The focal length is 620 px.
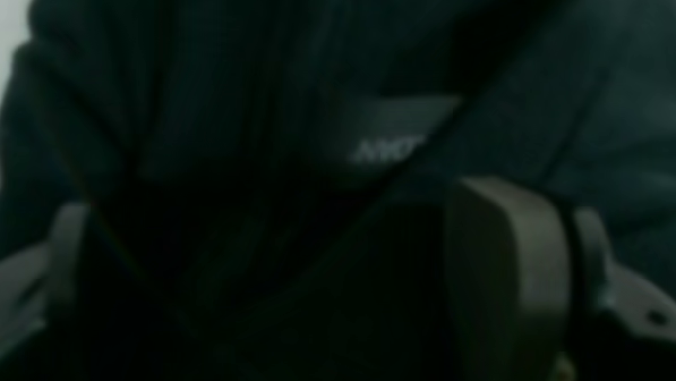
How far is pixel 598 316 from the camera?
3.18 inches

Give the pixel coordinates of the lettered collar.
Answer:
(393, 143)

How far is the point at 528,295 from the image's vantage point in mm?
80

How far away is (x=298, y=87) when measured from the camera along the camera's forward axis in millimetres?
113

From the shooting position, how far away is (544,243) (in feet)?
0.270

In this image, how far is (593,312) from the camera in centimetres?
8.1

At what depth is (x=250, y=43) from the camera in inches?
4.46

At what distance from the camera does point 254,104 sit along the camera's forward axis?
112 millimetres
